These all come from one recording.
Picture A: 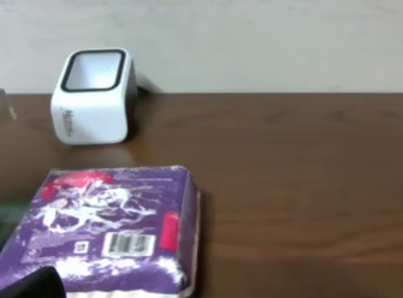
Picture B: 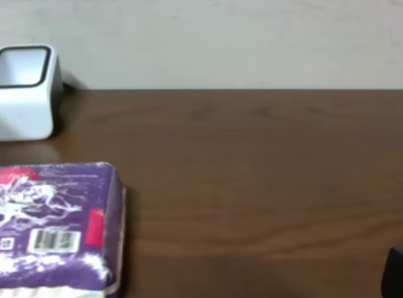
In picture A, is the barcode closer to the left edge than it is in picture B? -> No
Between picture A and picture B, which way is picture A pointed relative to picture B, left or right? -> Left
